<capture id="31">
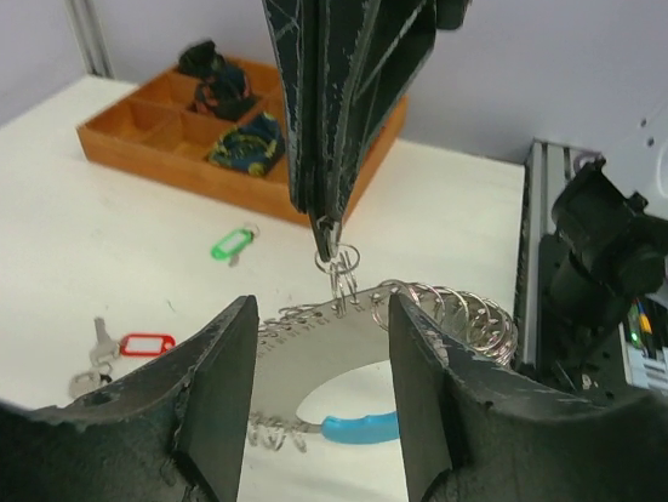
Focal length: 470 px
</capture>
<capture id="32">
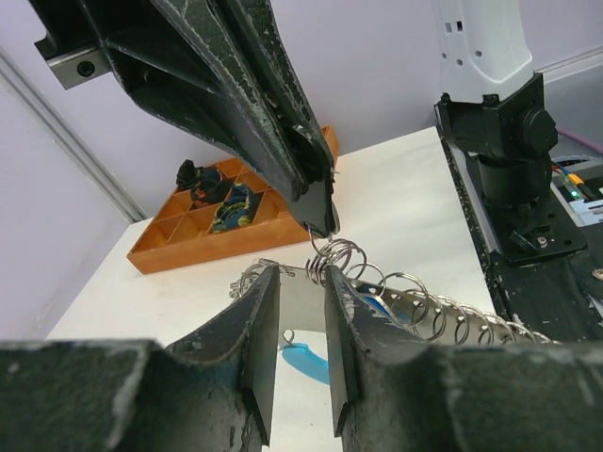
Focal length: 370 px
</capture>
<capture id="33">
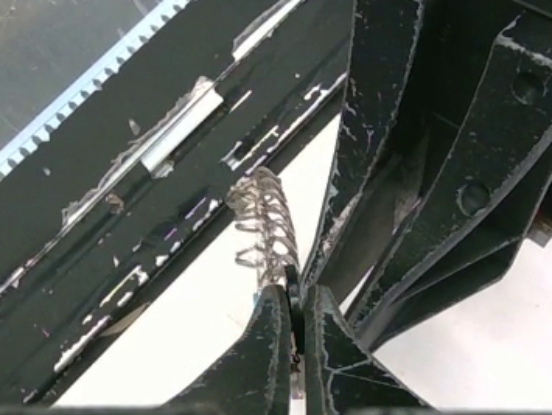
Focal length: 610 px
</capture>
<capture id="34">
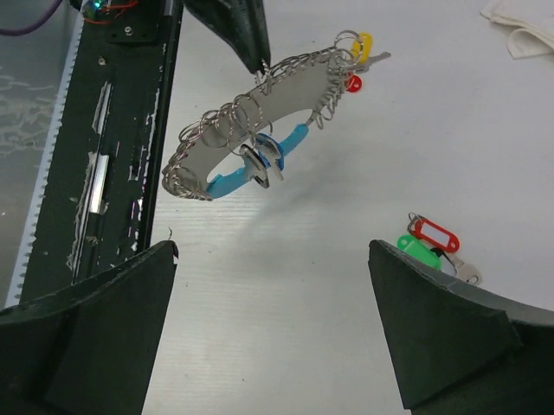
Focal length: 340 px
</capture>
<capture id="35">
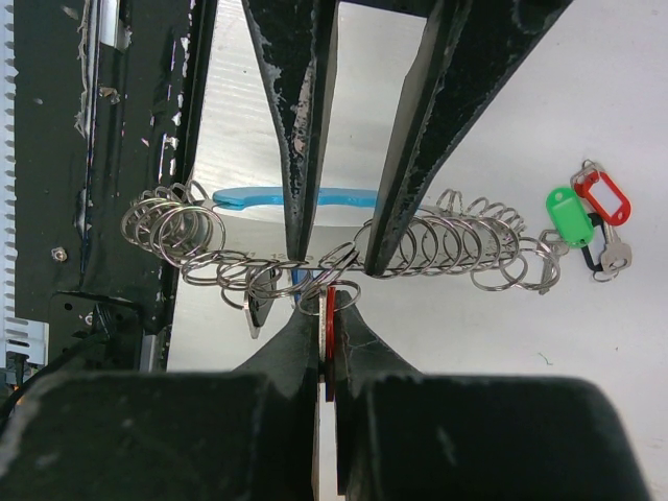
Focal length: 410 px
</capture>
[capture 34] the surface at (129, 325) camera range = 10cm
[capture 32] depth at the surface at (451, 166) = 52cm
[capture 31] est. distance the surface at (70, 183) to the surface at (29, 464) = 61cm
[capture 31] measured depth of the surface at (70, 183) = 57cm
